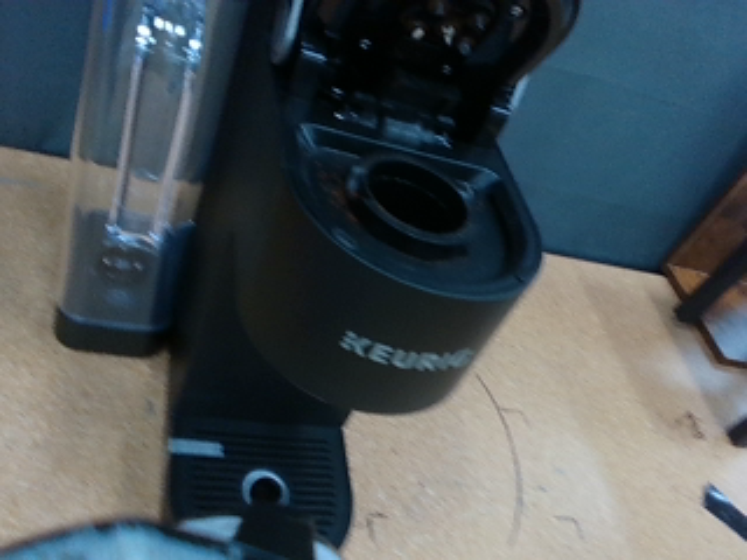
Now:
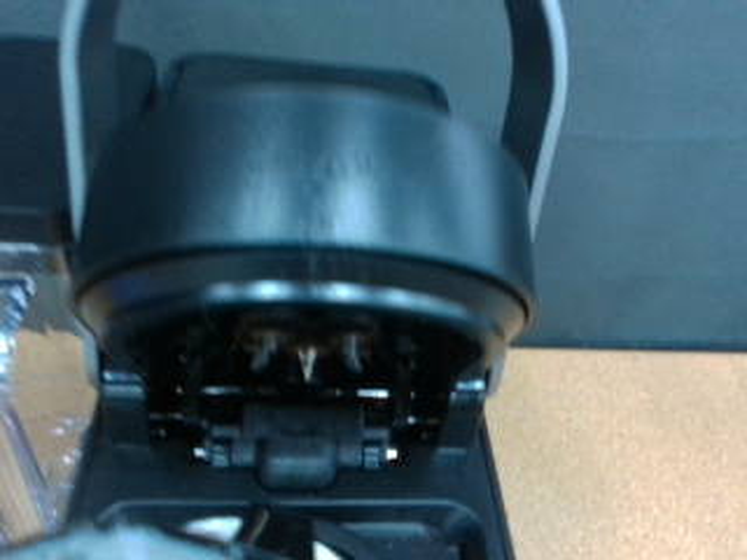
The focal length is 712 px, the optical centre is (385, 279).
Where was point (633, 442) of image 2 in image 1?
hidden
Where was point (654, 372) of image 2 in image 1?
hidden
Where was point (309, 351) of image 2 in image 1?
[449, 27]
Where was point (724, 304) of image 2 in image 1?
[572, 220]
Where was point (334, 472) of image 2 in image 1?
[421, 144]
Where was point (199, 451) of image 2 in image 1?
[338, 115]
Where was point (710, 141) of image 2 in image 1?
[585, 81]
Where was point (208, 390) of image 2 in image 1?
[334, 89]
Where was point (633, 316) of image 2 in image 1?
hidden
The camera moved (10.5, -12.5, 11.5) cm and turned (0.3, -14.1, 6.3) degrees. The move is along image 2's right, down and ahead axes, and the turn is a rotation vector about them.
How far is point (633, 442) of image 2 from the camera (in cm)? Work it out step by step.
Match in image 1: hidden, so can't triangulate
Estimated depth ≈ 57.1 cm
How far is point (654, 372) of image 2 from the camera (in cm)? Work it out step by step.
Match in image 1: hidden, so can't triangulate
Estimated depth ≈ 63.3 cm
